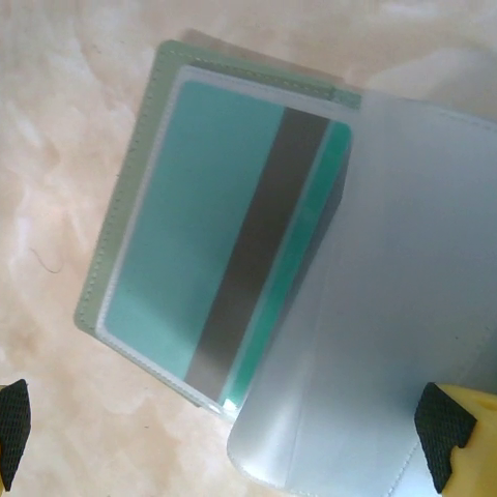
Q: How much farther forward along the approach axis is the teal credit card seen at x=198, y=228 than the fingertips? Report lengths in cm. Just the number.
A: 4.5
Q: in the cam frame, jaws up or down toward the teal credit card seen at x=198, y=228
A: up
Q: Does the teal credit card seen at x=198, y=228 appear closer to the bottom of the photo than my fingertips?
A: no
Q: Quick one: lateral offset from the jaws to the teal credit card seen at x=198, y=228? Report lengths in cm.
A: left: 0.7
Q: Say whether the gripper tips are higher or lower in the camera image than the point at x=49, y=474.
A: higher
